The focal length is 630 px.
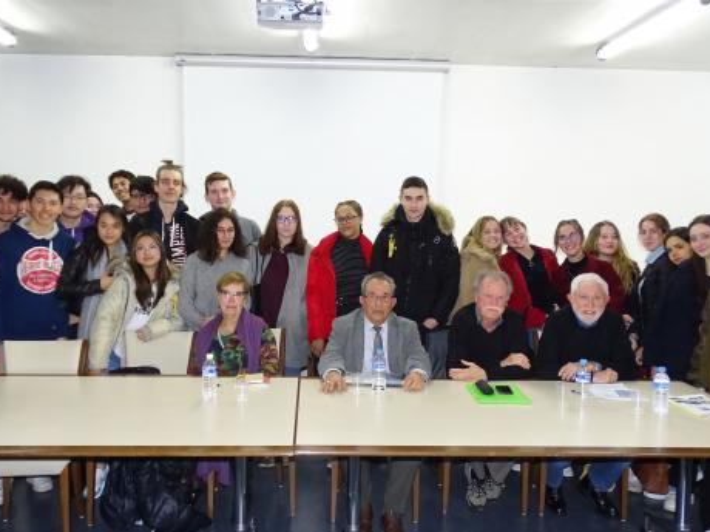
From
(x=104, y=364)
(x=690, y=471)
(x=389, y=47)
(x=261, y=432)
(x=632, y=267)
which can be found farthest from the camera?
(x=389, y=47)

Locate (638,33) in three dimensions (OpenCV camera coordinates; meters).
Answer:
(2.31, -1.90, 5.19)

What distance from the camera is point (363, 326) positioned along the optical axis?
3.29 meters

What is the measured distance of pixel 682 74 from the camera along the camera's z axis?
264 inches

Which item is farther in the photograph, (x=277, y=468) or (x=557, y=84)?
(x=557, y=84)

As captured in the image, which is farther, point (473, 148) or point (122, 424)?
point (473, 148)

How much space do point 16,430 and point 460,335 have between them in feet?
7.09

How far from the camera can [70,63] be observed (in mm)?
6115

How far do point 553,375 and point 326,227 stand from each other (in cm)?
360

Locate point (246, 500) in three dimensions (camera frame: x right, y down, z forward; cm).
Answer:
(-48, 103, 274)

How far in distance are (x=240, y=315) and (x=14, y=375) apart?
3.70ft

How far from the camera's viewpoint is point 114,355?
138 inches

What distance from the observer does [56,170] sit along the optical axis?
6.20 meters

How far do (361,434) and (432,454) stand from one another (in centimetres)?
28

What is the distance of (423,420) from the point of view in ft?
8.10

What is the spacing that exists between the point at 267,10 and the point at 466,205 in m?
3.12

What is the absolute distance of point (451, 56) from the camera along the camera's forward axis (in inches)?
240

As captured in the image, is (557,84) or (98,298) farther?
(557,84)

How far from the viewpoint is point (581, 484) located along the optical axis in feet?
12.0

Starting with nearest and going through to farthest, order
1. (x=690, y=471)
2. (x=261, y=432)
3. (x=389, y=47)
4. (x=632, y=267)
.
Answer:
(x=261, y=432) < (x=690, y=471) < (x=632, y=267) < (x=389, y=47)

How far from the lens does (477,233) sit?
4.41 meters

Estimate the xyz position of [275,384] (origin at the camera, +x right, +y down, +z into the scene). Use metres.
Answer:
(-0.38, 0.56, 2.96)

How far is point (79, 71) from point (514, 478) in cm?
541
